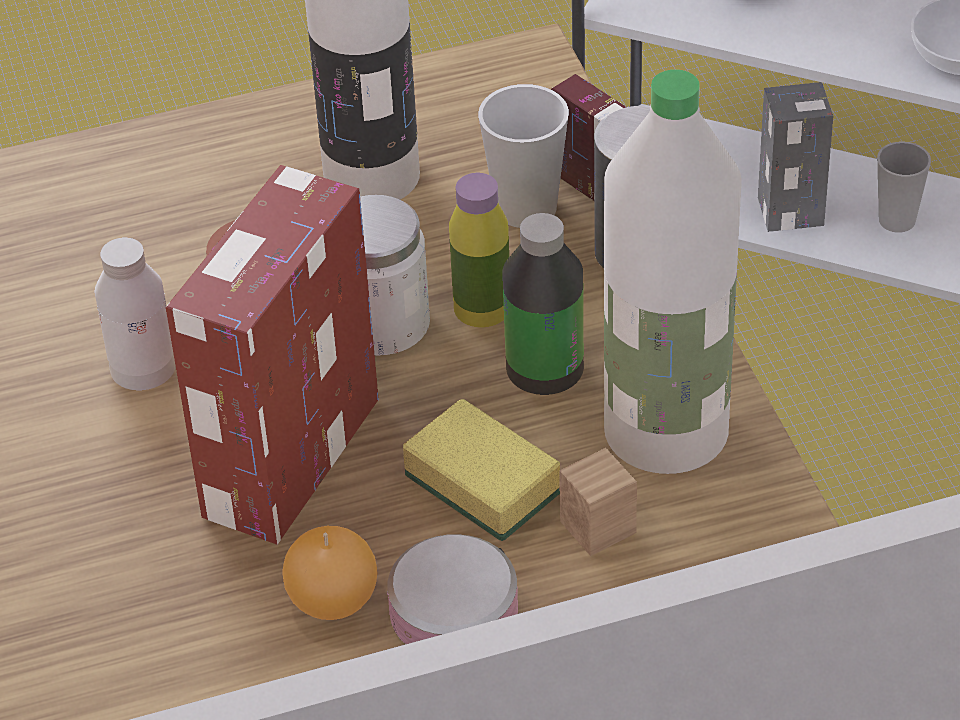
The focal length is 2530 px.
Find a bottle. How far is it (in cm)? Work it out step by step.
Location: (543, 309)
Opposite edges: (504, 304), (582, 303)
Apparent span = √((582 - 504)² + (304 - 303)²) = 78 px
Real span ≈ 5.5 cm
Depth = focal length · real span / apparent span = 2530 · 5.5 / 78 = 178.4 cm
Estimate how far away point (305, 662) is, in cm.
165.2
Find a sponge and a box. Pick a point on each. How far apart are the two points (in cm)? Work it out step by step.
Sponge: at (482, 469), depth ≈ 172.3 cm
Box: at (275, 352), depth ≈ 162.6 cm
Offset in the image plane ≈ 15.5 cm
Depth offset = 172.3 - 162.6 = 9.7 cm
Straight-line distance = √(offset in the image plane² + depth offset²) = √(15.5² + 9.7²) = 18.3 cm
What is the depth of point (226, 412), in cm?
164.5
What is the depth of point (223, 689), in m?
1.638
